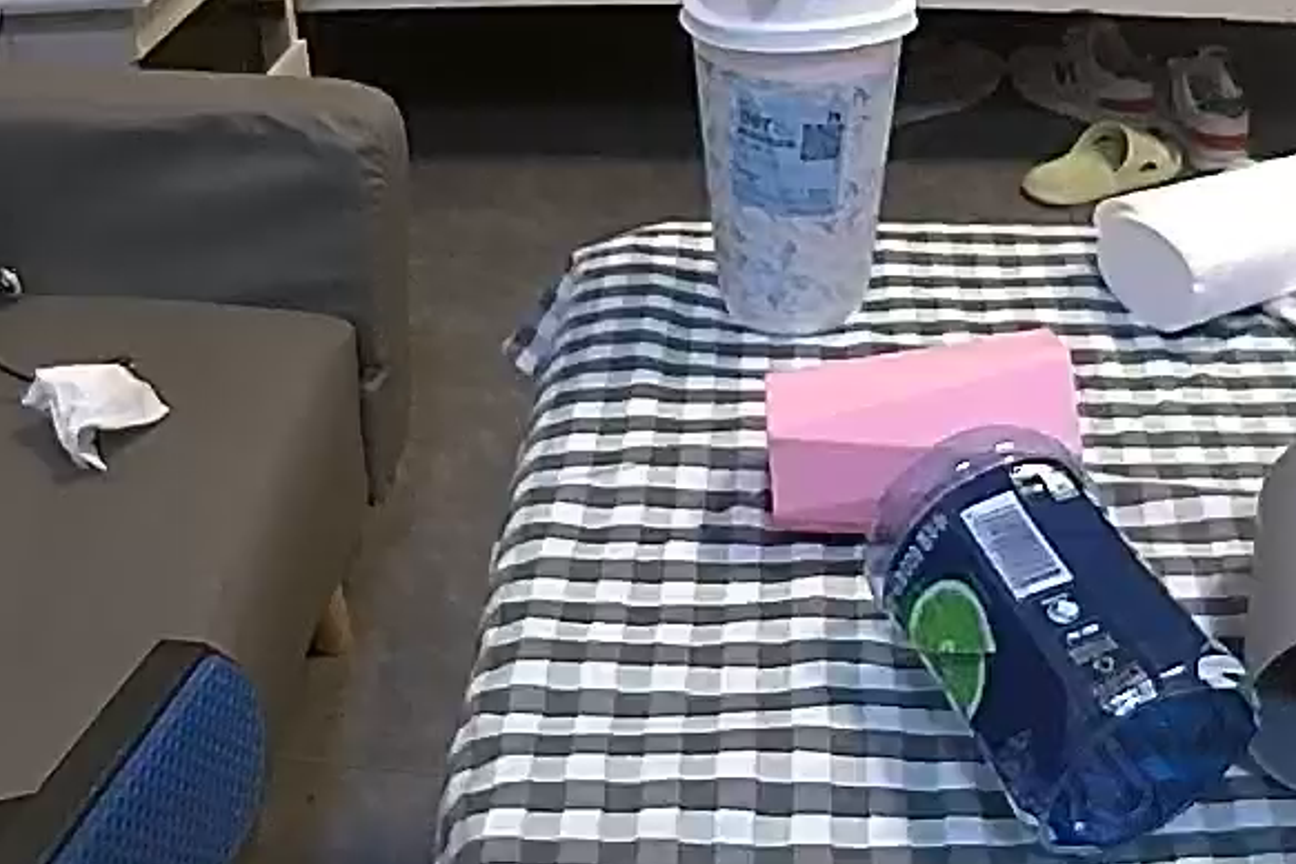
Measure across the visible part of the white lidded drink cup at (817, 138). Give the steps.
True size ≈ 7.3 cm
Endpoints: (698, 117), (889, 151)
Apparent size = √((889 - 698)² + (151 - 117)²) = 194 px
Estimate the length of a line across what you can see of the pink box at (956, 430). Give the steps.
True size ≈ 9.7 cm
Endpoints: (767, 458), (1078, 413)
Apparent size = √((1078 - 767)² + (458 - 413)²) = 314 px
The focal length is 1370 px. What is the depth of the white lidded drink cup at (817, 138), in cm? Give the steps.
Distance = focal length · true size / apparent size = 1370 · 7.3 / 194 = 51.6 cm
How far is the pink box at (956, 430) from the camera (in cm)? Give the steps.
Distance = focal length · true size / apparent size = 1370 · 9.7 / 314 = 42.3 cm
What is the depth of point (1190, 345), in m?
0.558
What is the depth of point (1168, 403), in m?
0.522
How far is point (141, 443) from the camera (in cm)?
78.9
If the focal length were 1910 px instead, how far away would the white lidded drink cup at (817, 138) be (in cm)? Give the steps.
Distance = focal length · true size / apparent size = 1910 · 7.3 / 194 = 71.9 cm
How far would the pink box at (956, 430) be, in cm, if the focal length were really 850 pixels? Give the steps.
Distance = focal length · true size / apparent size = 850 · 9.7 / 314 = 26.3 cm
